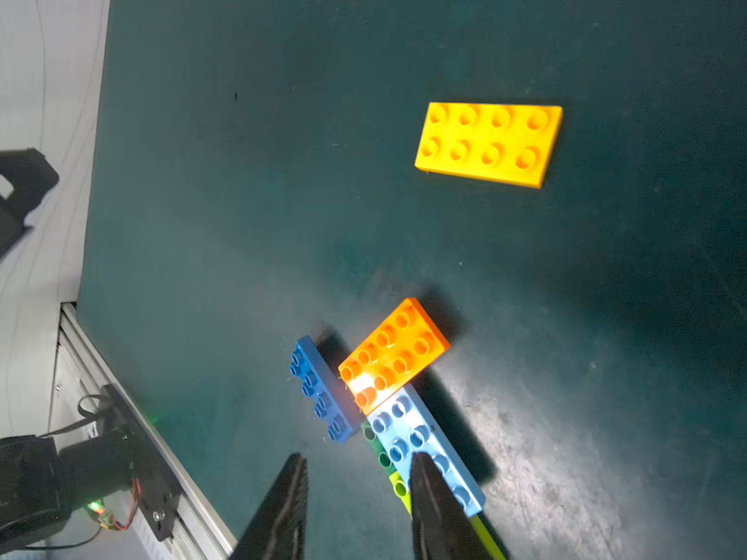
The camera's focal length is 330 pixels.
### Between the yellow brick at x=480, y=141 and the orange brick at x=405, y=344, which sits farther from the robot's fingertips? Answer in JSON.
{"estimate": "yellow brick"}

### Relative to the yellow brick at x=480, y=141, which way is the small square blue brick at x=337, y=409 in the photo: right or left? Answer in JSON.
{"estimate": "left"}

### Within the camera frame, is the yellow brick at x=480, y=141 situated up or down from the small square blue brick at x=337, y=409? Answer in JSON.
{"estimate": "up"}

